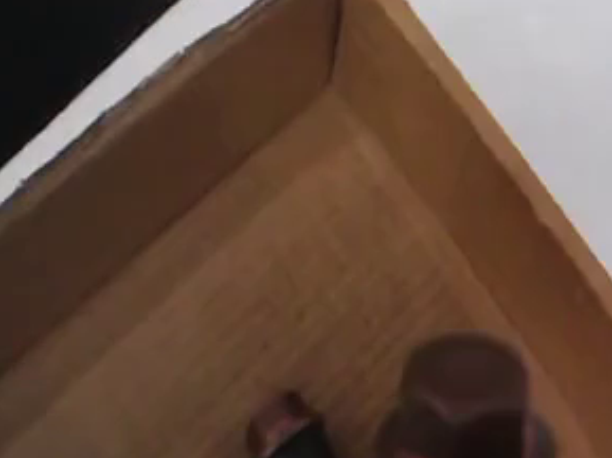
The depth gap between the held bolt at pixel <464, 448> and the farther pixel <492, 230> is 13.5 cm.
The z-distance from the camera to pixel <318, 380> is 23.7 cm.
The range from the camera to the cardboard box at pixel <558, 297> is 21.9 cm.
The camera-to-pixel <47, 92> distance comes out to 26.3 cm.
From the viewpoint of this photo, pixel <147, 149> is 22.4 cm away.
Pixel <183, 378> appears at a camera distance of 23.7 cm.
